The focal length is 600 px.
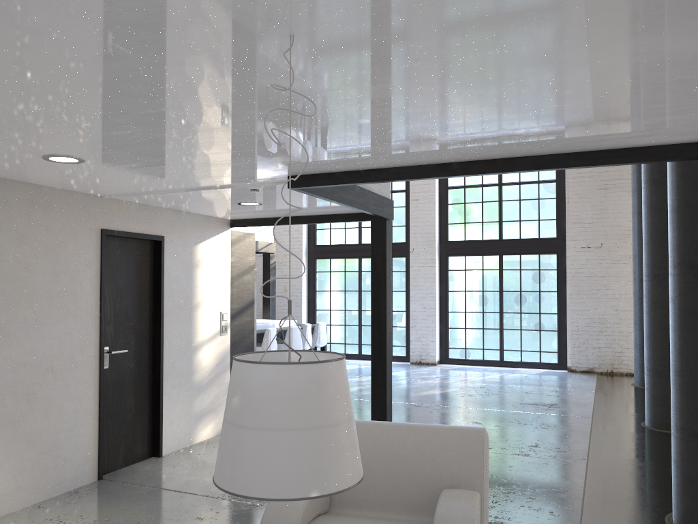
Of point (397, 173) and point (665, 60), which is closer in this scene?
point (665, 60)

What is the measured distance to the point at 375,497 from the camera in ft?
10.4

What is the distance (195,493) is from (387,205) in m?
3.00

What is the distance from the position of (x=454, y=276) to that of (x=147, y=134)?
9.94 m

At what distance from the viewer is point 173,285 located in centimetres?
571

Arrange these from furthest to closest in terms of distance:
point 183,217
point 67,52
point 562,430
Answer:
point 562,430
point 183,217
point 67,52

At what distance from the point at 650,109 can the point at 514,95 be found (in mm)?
649

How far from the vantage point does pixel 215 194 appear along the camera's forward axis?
4841 mm

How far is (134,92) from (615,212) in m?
10.3

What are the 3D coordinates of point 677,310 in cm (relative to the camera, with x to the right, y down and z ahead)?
(211, 25, 389)

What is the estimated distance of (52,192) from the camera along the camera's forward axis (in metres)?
4.47

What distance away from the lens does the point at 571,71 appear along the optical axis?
2.09 m

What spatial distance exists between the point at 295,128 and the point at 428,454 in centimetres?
180

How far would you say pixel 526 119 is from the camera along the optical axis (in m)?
2.69

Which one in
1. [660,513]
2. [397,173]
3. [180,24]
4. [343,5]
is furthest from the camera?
[660,513]

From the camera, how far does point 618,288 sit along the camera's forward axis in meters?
10.8

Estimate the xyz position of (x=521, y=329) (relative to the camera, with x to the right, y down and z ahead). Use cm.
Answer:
(337, 113, 1180)

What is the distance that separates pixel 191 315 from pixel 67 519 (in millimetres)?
2303

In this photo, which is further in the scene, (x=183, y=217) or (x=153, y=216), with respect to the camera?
(x=183, y=217)

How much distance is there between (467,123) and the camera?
276cm

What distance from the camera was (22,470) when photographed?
166 inches

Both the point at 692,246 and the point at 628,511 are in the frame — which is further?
the point at 628,511

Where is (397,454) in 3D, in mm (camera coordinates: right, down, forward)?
(256, 976, 3219)
